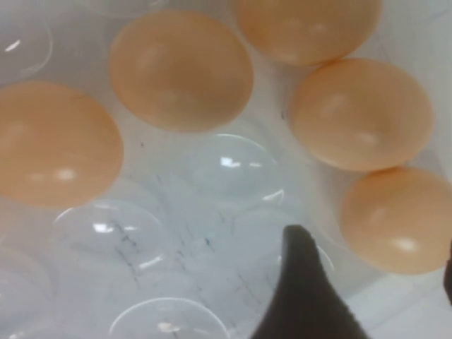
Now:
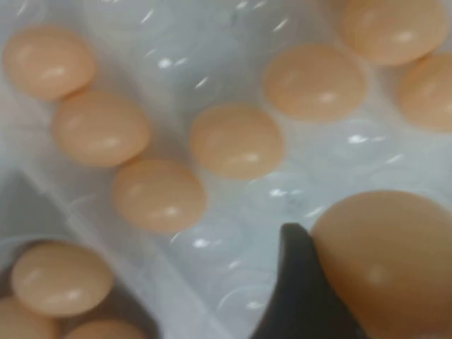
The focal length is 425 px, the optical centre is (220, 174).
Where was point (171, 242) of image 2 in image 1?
out of view
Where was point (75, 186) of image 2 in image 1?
out of view
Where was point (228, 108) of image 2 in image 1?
[32, 88]
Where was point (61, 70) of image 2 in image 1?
out of view
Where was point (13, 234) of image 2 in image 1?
out of view
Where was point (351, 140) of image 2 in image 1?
[222, 159]
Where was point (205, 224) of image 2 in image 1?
out of view
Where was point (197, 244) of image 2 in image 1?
out of view
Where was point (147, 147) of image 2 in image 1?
out of view
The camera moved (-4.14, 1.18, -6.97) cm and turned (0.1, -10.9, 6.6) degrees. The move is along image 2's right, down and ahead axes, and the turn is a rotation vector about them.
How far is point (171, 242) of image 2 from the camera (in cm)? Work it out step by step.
In image 1: out of view, so can't triangulate
Depth ≈ 25.5 cm
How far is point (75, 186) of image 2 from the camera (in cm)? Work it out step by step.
In image 1: out of view, so can't triangulate
Depth ≈ 24.7 cm
